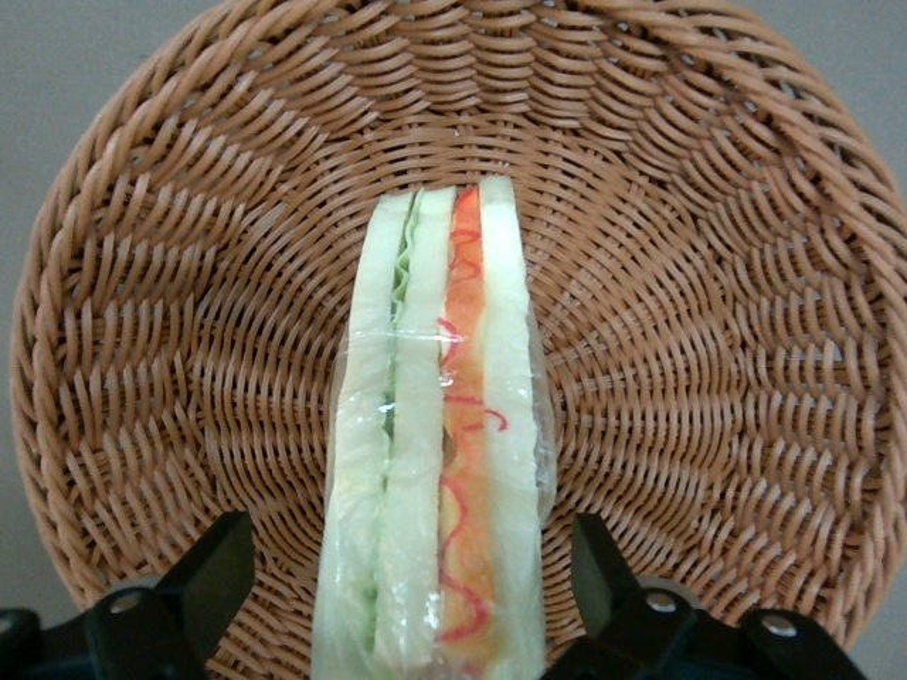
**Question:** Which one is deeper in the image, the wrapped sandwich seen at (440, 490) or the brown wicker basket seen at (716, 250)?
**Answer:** The brown wicker basket

